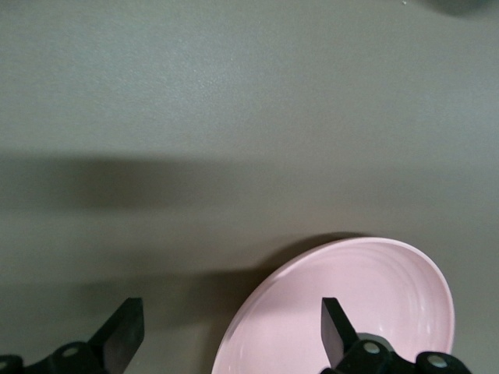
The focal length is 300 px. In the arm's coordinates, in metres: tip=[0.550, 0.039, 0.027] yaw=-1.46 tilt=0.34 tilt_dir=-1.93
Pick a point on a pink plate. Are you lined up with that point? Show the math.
Pink plate: at (366, 304)
Where the gripper would land: (219, 274)
Gap right in the picture: about 0.115 m
Gap up in the picture: about -0.046 m
Picture right, in the arm's axes = (cos(yaw), sin(yaw)) = (cos(-1.46), sin(-1.46)) = (0.111, -0.994)
Picture up, in the arm's axes = (-sin(yaw), cos(yaw)) = (0.994, 0.111)
Move = gap right * picture right + gap up * picture up = 0.115 * (0.111, -0.994) + (-0.046) * (0.994, 0.111) = (-0.033, -0.119) m
Target = tip + move = (0.550, 0.039) + (-0.033, -0.119) = (0.517, -0.080) m
Distance to move = sqrt((-0.033)^2 + (-0.119)^2) = 0.123 m
Lined up (within 0.02 m)? 0.123 >= 0.02, so no
